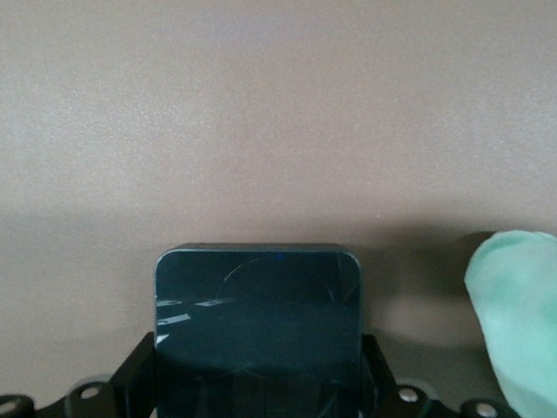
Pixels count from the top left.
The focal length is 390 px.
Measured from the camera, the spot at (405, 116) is 15.2 cm away.
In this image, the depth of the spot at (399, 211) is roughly 15.4 cm.
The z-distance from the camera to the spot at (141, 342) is 14.3 cm.
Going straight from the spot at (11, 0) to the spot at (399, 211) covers 17.4 cm.
